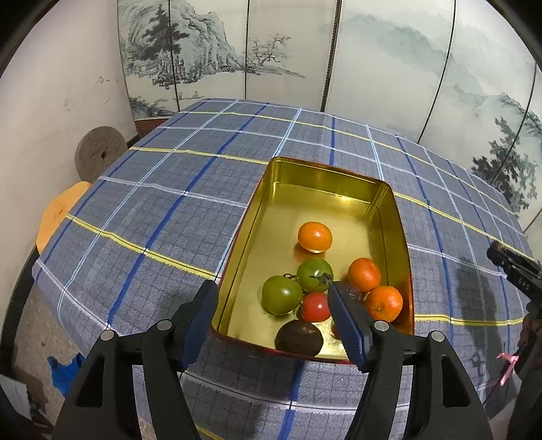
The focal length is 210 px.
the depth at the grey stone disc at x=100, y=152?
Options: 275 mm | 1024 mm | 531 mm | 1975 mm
1024 mm
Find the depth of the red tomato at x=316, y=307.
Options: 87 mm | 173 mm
173 mm
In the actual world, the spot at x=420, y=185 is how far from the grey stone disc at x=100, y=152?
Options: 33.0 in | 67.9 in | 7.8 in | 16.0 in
67.9 in
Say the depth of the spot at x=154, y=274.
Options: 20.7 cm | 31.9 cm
20.7 cm
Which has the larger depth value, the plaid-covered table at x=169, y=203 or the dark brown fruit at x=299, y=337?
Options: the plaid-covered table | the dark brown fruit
the plaid-covered table
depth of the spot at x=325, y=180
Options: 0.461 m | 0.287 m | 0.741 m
0.287 m
